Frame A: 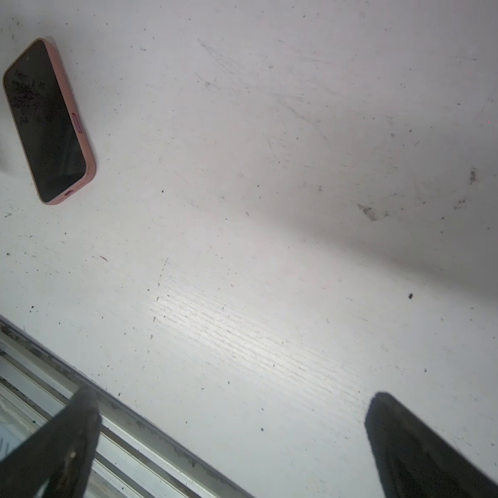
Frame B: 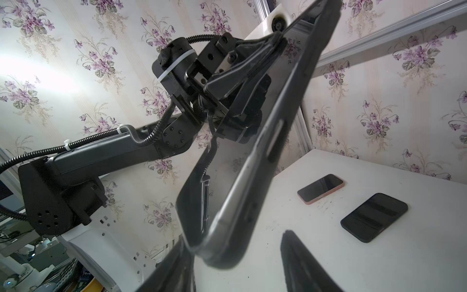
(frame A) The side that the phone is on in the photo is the left.
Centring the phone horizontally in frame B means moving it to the left.
